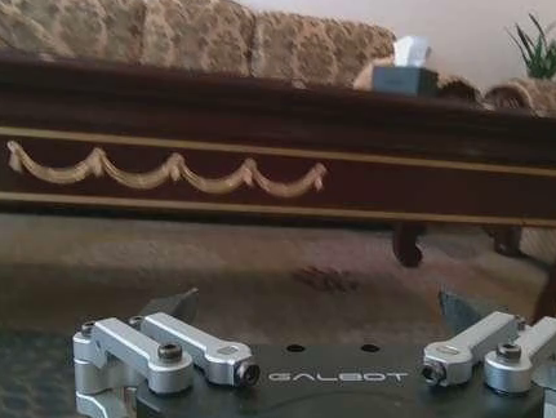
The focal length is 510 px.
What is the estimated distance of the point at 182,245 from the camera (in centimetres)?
163.3

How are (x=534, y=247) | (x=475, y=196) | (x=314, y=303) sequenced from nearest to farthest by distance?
(x=475, y=196), (x=314, y=303), (x=534, y=247)

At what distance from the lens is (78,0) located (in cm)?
224.4

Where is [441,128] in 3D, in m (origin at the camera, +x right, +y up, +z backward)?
(0.263, 0.130, -0.796)

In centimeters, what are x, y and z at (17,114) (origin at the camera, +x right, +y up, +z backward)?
(-35.2, 12.9, -68.5)

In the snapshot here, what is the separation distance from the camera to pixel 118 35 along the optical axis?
7.504ft

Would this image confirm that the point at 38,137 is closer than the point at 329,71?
Yes

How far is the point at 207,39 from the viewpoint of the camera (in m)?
2.366

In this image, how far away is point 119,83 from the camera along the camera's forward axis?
0.682 m

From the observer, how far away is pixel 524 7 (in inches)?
114.29

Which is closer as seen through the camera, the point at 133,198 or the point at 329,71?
the point at 133,198

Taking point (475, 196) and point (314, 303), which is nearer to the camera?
point (475, 196)

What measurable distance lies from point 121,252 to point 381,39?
171.6 cm

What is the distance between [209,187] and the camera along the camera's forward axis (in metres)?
0.761

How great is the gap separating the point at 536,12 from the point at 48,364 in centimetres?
317.5

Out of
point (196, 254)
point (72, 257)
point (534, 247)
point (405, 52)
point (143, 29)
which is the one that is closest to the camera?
point (405, 52)

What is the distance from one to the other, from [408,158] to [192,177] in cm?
34.2

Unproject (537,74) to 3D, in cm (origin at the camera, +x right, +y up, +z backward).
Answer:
(147.1, 76.6, -276.2)

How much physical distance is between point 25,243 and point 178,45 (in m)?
1.229

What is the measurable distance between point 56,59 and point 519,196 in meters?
0.758

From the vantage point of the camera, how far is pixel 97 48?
224.4 cm

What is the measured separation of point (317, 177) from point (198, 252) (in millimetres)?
875

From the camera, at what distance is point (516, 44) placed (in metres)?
2.934
